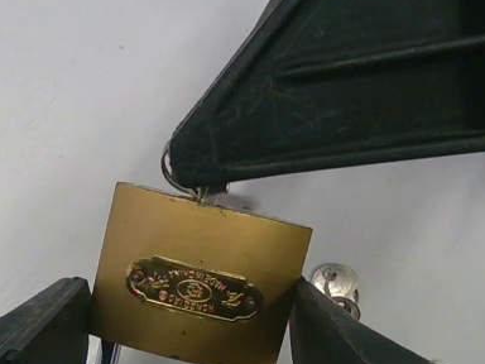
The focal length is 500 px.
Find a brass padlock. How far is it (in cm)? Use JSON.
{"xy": [197, 278], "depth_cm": 13.8}
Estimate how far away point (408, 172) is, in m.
0.278
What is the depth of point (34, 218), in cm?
24.8
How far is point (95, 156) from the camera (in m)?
0.263
